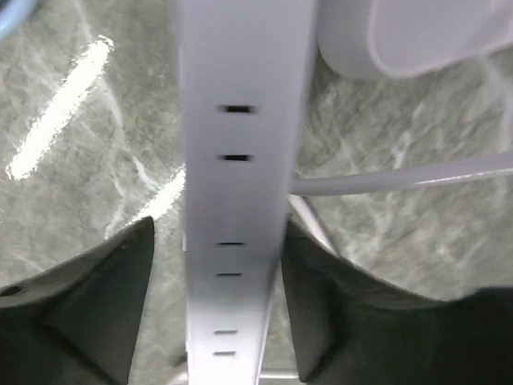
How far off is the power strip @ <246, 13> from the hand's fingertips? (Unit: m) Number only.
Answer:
0.091
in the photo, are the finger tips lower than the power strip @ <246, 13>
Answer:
yes
